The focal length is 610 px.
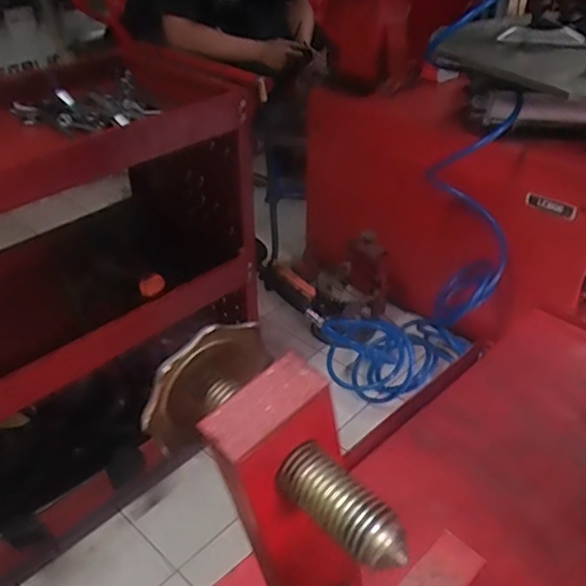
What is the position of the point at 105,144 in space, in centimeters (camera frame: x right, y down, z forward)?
(-25.8, -20.5, 83.6)

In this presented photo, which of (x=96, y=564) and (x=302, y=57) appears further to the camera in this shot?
(x=302, y=57)

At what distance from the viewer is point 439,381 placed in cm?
72.5

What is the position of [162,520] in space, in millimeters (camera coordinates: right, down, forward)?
(-249, 432, 1152)

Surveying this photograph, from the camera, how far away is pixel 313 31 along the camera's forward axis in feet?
7.08

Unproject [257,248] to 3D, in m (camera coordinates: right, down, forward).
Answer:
(-0.070, -0.087, 1.198)

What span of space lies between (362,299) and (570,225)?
0.50 m

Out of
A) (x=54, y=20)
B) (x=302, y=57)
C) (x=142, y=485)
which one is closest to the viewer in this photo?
(x=142, y=485)

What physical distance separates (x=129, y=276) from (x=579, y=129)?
0.93 metres

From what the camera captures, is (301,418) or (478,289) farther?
(478,289)

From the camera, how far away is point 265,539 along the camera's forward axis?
209 millimetres

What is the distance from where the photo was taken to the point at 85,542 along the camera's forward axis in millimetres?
1118

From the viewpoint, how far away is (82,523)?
1101mm

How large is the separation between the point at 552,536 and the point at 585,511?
48 millimetres

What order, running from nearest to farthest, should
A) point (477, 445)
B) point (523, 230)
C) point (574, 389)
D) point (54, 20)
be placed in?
1. point (477, 445)
2. point (574, 389)
3. point (523, 230)
4. point (54, 20)

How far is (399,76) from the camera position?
1589mm

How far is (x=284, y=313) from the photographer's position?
1.68 m

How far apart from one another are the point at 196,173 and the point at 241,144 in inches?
7.04

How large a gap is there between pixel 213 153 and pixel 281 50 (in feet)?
2.93

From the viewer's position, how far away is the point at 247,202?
1091mm

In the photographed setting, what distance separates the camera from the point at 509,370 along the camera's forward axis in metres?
0.77

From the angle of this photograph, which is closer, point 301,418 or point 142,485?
point 301,418

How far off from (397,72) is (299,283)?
0.67 metres
